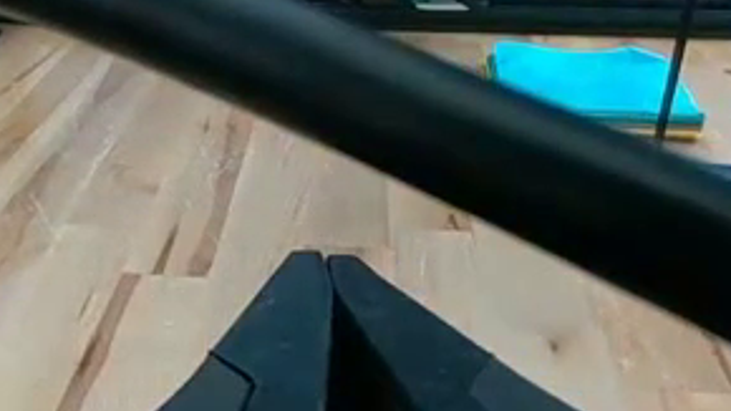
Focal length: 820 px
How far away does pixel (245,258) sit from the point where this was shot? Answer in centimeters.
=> 41.2 cm
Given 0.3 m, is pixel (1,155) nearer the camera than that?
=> No
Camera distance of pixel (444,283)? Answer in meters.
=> 0.403 m
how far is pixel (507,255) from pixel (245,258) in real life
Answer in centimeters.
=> 13.2 cm
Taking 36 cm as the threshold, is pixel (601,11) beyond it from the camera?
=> Yes
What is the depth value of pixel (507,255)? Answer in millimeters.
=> 429 mm
